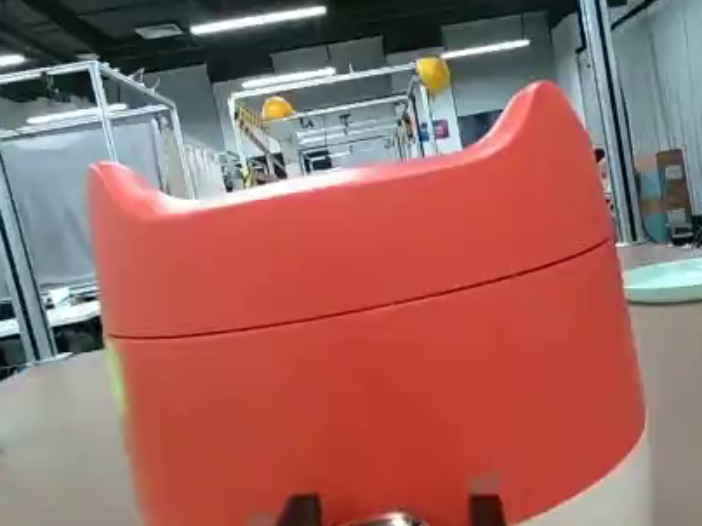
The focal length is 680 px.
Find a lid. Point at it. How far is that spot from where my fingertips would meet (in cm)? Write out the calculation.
Where the fingertips would meet: pixel (401, 521), depth ≈ 15.6 cm
Lid: pixel (384, 235), depth ≈ 16.3 cm
Ahead = object depth − fingertip depth = 16.3 − 15.6 = 0.7 cm
Right of the fingertips ≈ -0.4 cm
Down from the fingertips ≈ -6.7 cm
Straight-line distance = √(ahead² + right² + down²) = √(0.7² + (-0.4)² + (-6.7)²) = 6.7 cm
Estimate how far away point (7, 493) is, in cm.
54.3
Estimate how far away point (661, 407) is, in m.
0.471
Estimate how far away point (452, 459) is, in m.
0.175
